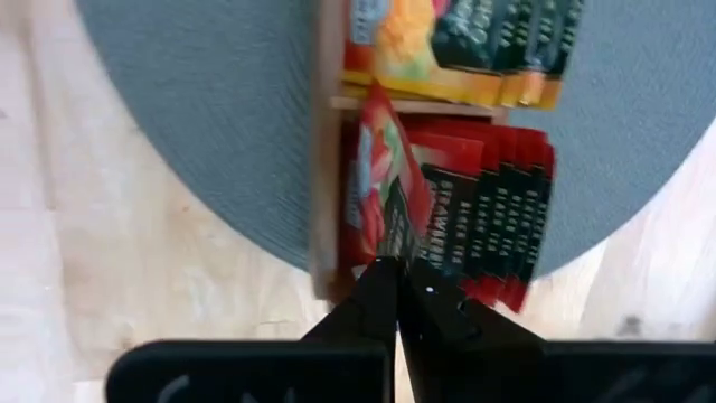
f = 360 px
Please report the distance between the lens and the surface at column 275, row 29. Report lengths in metres. No need to be exact.
0.15m.
quick check: the surface at column 231, row 109 or the surface at column 653, row 234 closer to cam?
The surface at column 231, row 109.
Is it the surface at column 373, row 27 or the surface at column 303, row 286 that's closer to the camera?
The surface at column 373, row 27.
